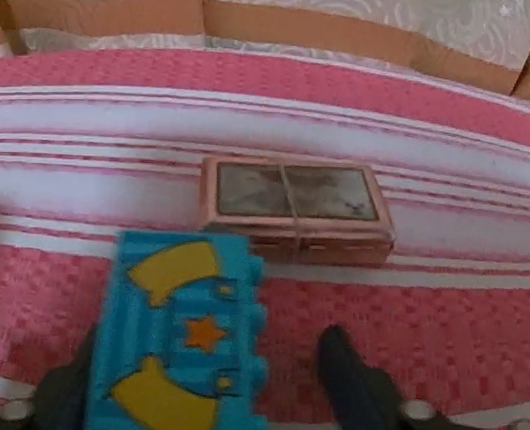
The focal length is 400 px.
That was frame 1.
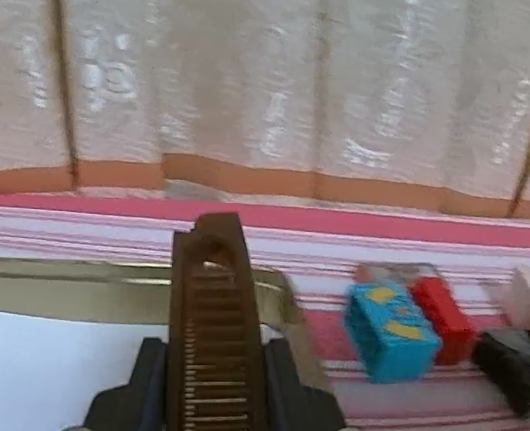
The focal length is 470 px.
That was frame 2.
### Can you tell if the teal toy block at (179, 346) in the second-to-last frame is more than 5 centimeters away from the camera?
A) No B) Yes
B)

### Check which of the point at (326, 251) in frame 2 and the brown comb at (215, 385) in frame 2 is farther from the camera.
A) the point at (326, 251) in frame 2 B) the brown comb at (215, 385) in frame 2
A)

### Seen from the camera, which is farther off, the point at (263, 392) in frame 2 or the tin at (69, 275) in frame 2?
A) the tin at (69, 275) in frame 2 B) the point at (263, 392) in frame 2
A)

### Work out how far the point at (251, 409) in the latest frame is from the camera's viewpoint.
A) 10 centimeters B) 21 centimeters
A)

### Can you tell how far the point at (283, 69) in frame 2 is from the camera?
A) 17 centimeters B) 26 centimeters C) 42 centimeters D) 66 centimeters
C)

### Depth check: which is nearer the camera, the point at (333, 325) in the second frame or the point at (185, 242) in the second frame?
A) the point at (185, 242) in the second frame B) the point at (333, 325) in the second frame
A)

